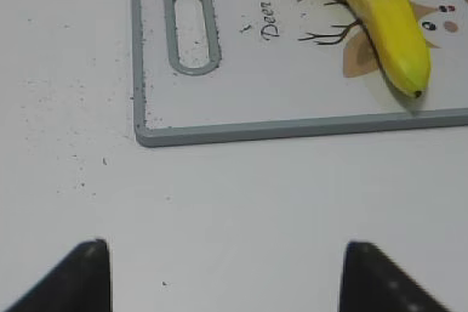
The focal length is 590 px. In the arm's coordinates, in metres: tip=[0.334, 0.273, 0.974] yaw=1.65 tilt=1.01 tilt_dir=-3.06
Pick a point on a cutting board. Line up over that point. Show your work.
Cutting board: pixel (243, 57)
Spot straight below the gripper: below the image
Error right in the image ≈ 0.018 m
Error up in the image ≈ 0.278 m
Image right, in the arm's axes = (cos(yaw), sin(yaw)) = (cos(1.65), sin(1.65)) = (-0.079, 0.997)
Image up, in the arm's axes = (-sin(yaw), cos(yaw)) = (-0.997, -0.079)
Move = error right × image right + error up × image up = 0.018 × (-0.079, 0.997) + 0.278 × (-0.997, -0.079) = (-0.279, -0.004) m
Target = tip + move = (0.334, 0.273) + (-0.279, -0.004) = (0.055, 0.269) m
Length of the move = √((-0.279)² + (-0.004)²) = 0.279 m
Already lined up (within 0.02 m)? 0.279 ≥ 0.02, so no
